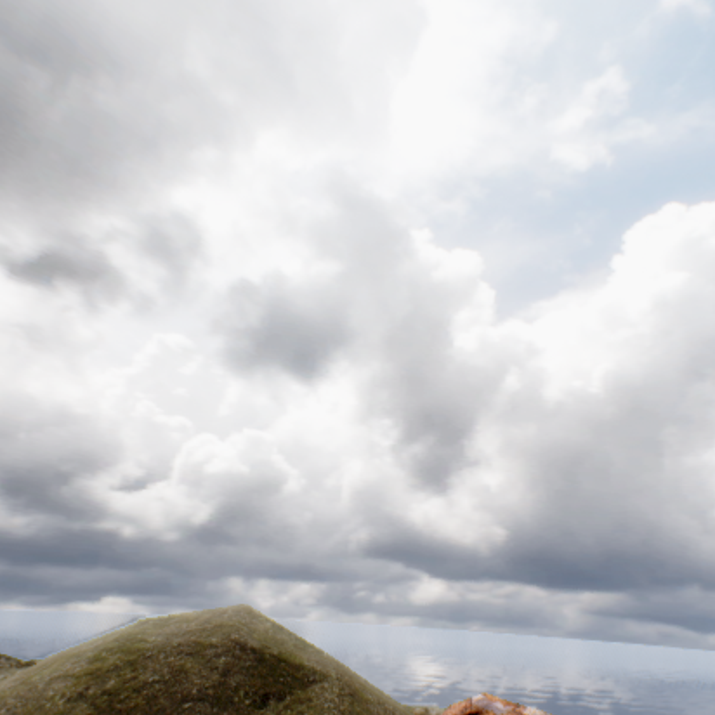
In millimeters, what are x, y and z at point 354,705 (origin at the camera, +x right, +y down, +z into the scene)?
(-64, 6271, 9005)

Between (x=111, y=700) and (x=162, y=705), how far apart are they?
866 mm

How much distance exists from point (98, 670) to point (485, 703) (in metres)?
24.3

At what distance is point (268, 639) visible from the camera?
1065 cm

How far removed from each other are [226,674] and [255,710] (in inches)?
34.9

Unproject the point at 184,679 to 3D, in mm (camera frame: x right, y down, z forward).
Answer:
(-2944, 5630, 8670)

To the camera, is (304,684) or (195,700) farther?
(304,684)

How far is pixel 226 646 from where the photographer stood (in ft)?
31.3

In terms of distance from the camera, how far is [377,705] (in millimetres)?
9411

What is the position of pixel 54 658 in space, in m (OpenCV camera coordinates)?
(-6.26, 6.42, 10.50)

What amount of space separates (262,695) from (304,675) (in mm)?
999

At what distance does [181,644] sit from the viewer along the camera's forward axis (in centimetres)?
964

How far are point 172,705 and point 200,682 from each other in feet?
1.97

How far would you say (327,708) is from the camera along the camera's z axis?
8.62m

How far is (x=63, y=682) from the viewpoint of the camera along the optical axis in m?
8.69

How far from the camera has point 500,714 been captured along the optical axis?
83.6 feet

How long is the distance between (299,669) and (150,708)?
2.71 metres

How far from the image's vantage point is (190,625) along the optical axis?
422 inches

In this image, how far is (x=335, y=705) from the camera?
8.75 metres
